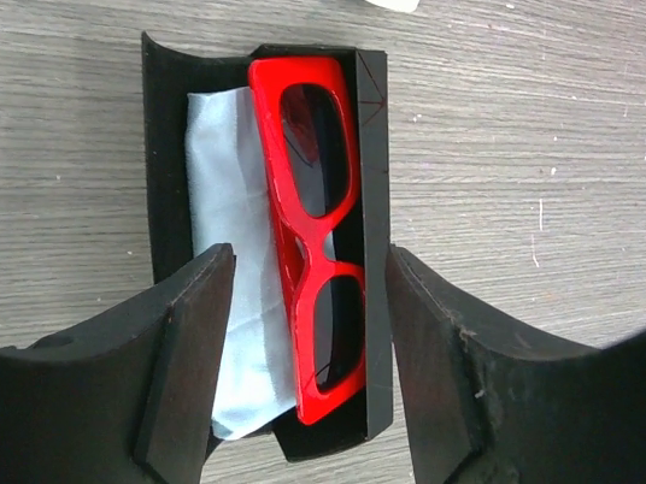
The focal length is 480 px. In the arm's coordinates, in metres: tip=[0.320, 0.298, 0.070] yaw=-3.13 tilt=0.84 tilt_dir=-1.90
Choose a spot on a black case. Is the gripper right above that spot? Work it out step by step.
Black case: at (172, 74)
Where the gripper would land: (280, 240)
Gap right in the picture ≈ -0.037 m
Gap up in the picture ≈ 0.057 m
Picture right, in the arm's axes = (cos(yaw), sin(yaw)) = (cos(-3.13), sin(-3.13)) = (-1.000, -0.012)
Picture up, in the arm's axes = (-sin(yaw), cos(yaw)) = (0.012, -1.000)
Move = gap right * picture right + gap up * picture up = -0.037 * (-1.000, -0.012) + 0.057 * (0.012, -1.000) = (0.038, -0.057) m
Goal = tip + move = (0.320, 0.298) + (0.038, -0.057) = (0.358, 0.241) m
Distance to move = sqrt(0.038^2 + (-0.057)^2) = 0.069 m
Lined up (within 0.02 m)? 0.069 >= 0.02, so no
